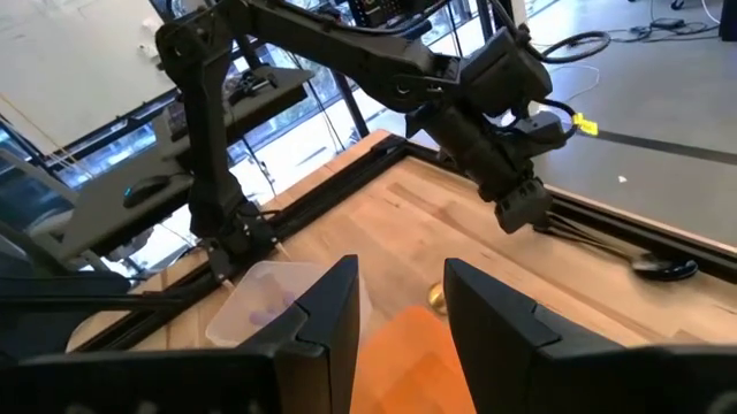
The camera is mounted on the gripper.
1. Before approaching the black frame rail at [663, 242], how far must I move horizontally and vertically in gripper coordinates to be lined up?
right 29.3 cm and down 11.6 cm
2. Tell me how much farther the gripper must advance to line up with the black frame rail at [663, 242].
roughly 25.7 cm
